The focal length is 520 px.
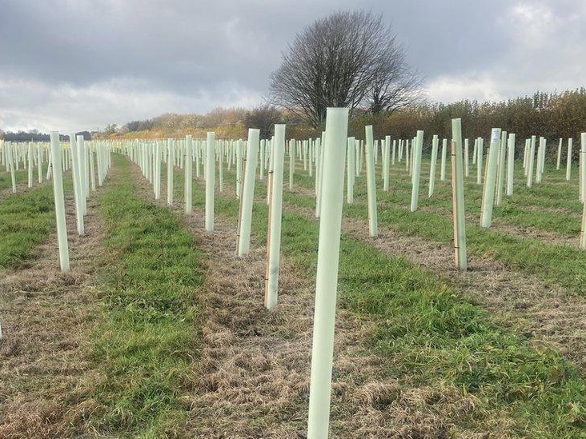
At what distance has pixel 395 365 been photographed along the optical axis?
3.28 m

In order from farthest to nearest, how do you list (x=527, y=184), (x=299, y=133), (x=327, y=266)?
1. (x=299, y=133)
2. (x=527, y=184)
3. (x=327, y=266)

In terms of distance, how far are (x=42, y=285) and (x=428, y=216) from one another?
20.2 feet

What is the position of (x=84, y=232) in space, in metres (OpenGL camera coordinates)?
(-3.23, -0.20, -7.95)

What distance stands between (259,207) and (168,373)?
22.8ft

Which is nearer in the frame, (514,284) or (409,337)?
(409,337)

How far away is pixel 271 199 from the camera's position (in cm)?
447

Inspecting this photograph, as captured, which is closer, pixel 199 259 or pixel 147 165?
pixel 199 259

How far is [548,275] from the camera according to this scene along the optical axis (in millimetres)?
5292

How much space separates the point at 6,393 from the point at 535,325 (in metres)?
3.67

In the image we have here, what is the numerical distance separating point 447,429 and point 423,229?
5379 millimetres

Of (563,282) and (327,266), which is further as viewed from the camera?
(563,282)

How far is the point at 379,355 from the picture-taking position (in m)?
3.45

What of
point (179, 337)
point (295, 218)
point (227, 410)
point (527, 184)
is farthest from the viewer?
point (527, 184)

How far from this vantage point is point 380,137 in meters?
33.4

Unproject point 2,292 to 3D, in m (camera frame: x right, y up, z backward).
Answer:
(-2.72, -0.68, -4.80)

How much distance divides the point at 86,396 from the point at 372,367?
169 cm

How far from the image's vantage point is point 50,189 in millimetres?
14304

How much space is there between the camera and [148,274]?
202 inches

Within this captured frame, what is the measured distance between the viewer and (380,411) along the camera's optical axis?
2.73 meters

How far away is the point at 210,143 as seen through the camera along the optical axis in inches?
308

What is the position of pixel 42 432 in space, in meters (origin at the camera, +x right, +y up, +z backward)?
(-1.25, -1.06, -2.55)

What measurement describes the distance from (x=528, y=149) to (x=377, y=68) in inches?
1018
